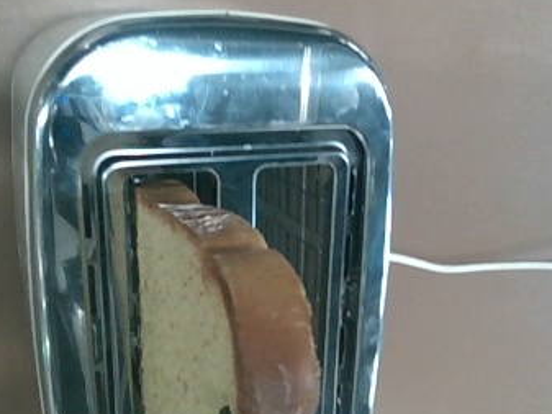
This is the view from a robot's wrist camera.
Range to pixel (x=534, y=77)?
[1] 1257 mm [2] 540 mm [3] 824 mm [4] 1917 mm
2
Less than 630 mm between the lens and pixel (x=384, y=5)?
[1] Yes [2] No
1
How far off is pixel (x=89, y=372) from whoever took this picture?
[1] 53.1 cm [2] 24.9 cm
2
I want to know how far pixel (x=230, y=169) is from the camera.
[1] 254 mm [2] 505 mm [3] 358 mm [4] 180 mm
1
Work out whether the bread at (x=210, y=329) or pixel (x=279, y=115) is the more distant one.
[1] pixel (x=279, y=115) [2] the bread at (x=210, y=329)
1
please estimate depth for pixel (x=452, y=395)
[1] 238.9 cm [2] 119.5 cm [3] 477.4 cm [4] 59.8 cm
4
